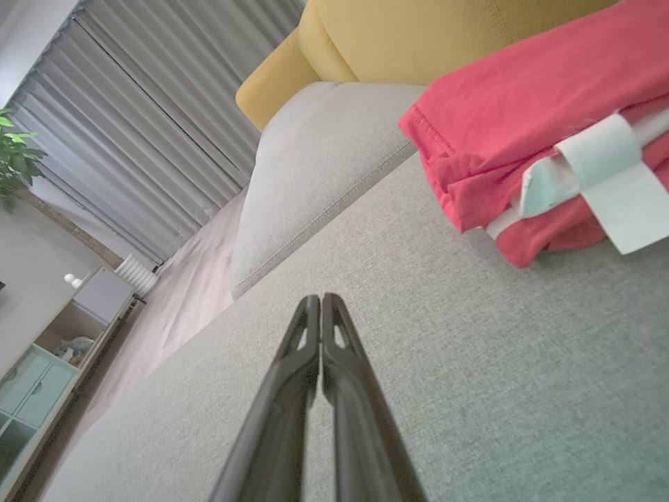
Prompt: Of the spot at pixel (41, 401) and the spot at pixel (145, 44), which has the smaller depth?
Response: The spot at pixel (41, 401)

Prompt: the garment at (567, 104) or the spot at pixel (318, 318) nearer to camera
Response: The spot at pixel (318, 318)

Prompt: Quick one: depth of the spot at pixel (30, 24)?
Response: 279 centimeters

